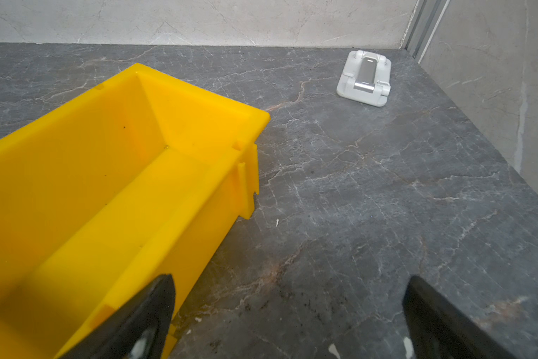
> How far should the hand move laterally to line up with the yellow bin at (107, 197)?
From here, 15cm to the left.
> If the gripper moves 17cm in the direction it points, is it still short of the yellow bin, or not? True or false?
False.
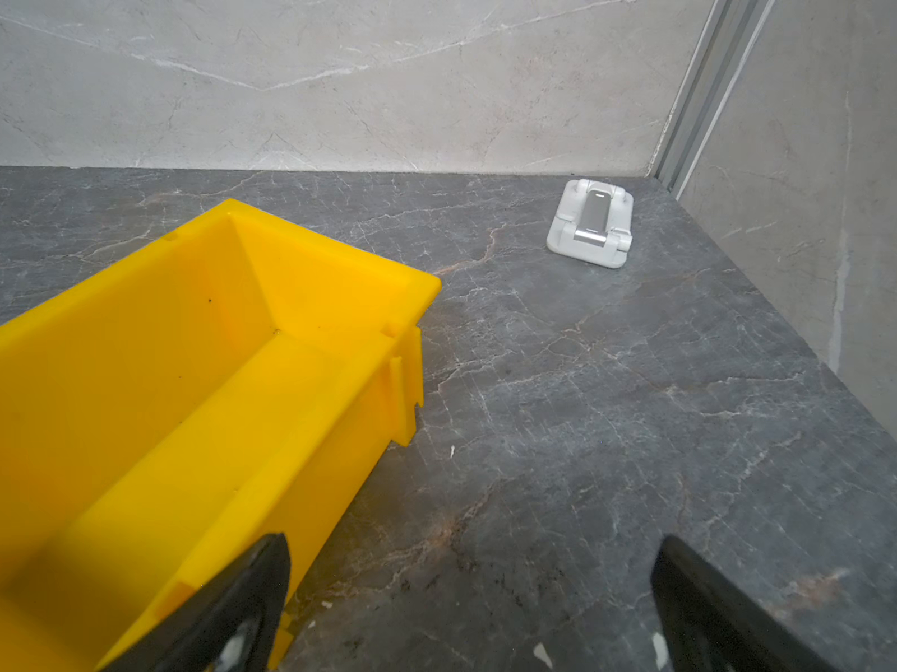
> How far should the hand move laterally to line up with the yellow bin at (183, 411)?
From here, 15cm to the left.
> If the gripper moves 23cm in the direction it points, is it still short of the yellow bin, or not? True or false?
False.
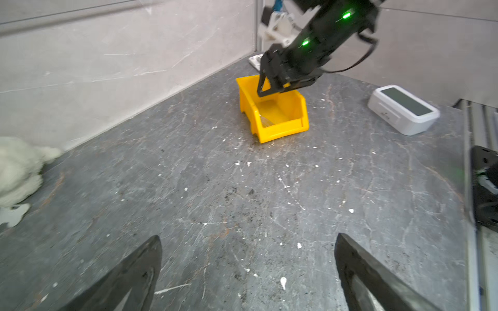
> How far should the hand move laterally to line up with the yellow bin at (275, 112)?
From here, 8cm to the right.
> If the gripper moves 20cm in the direction it points, is it still short of the yellow bin, or not? True or false?
True.
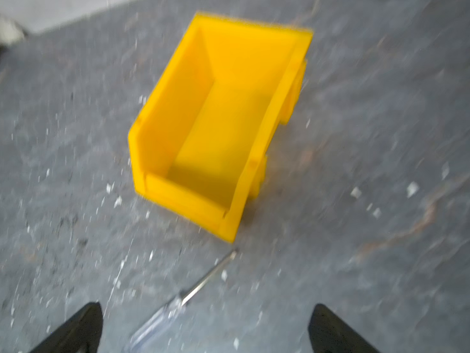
> How far should the hand move laterally to line up with the screwdriver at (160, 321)?
From here, 6cm to the left.
> If the gripper moves 20cm in the direction it points, is it still short of the screwdriver, or not? True or false?
False.
